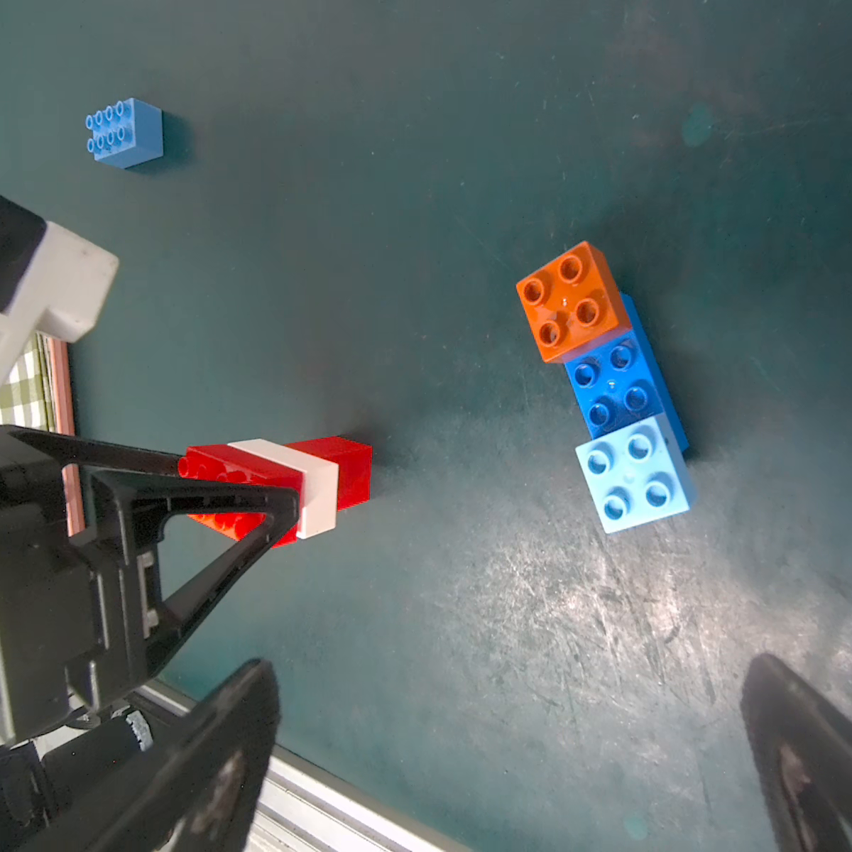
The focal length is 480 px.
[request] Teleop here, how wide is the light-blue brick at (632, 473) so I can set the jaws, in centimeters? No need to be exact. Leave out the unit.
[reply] 3
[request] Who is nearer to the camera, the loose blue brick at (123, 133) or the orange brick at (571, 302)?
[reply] orange brick
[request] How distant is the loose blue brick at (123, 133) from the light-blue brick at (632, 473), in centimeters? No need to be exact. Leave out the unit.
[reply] 44
